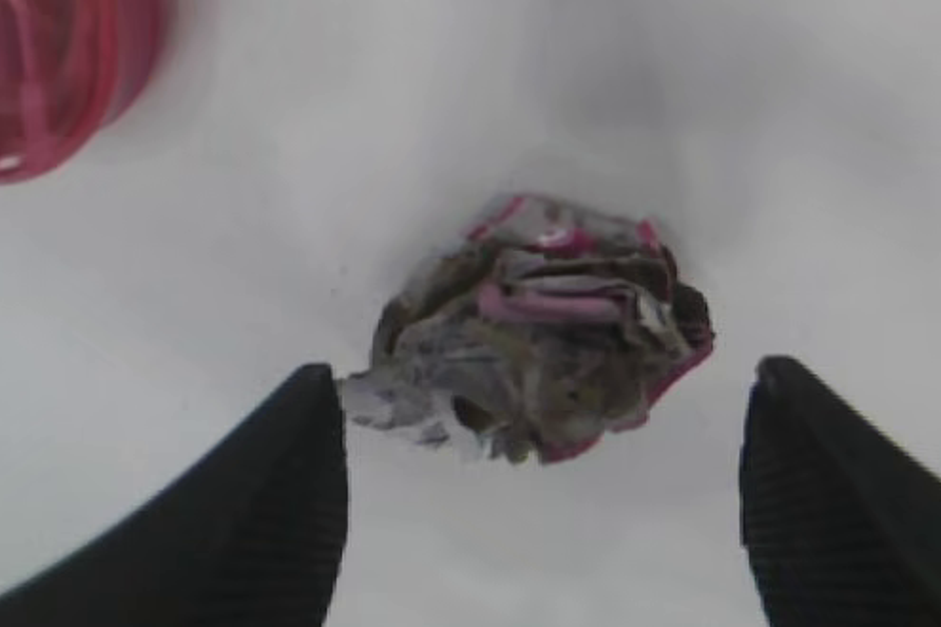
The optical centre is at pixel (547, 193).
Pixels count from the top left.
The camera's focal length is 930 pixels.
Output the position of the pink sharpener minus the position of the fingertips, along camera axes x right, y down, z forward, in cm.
-5.7, -4.7, -1.4

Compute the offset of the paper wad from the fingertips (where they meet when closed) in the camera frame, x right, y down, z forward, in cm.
-0.1, -0.8, 0.2

